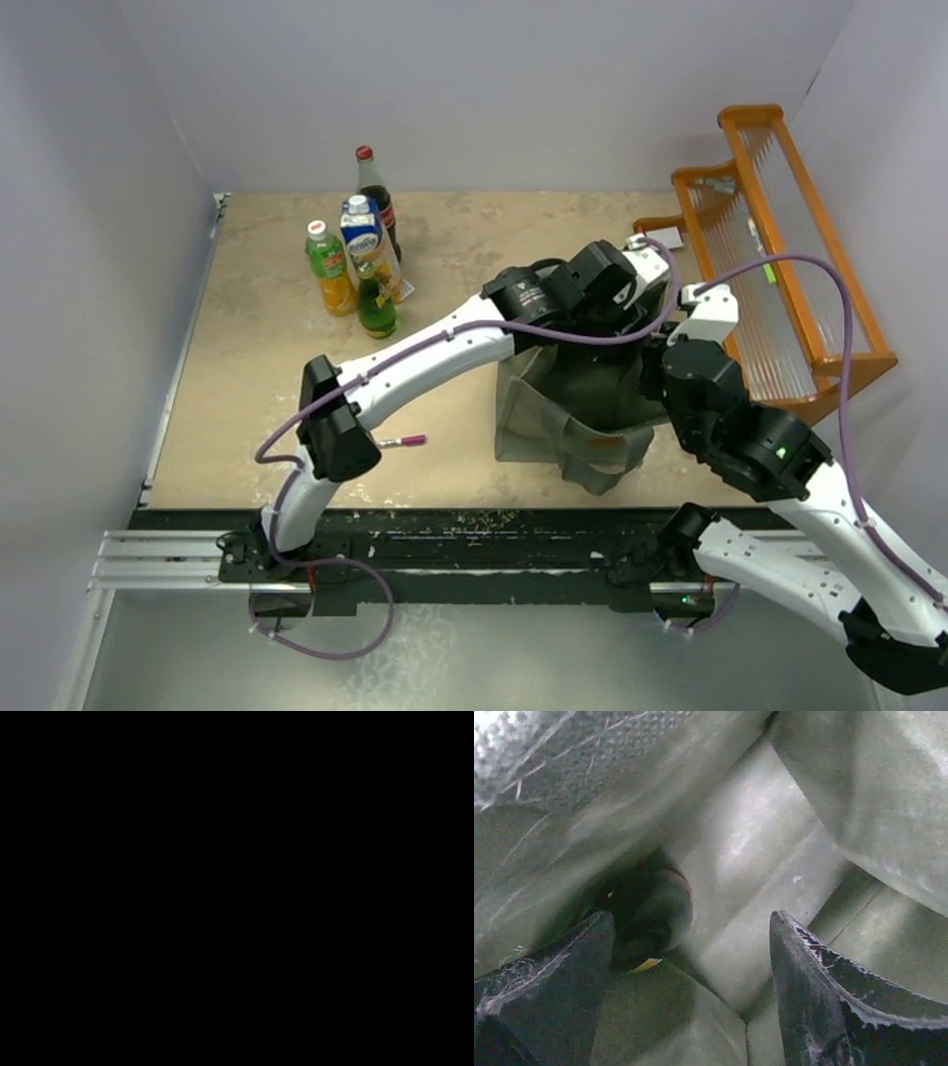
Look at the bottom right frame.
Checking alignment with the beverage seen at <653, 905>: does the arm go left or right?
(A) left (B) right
A
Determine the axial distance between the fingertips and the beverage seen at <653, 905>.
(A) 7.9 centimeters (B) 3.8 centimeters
A
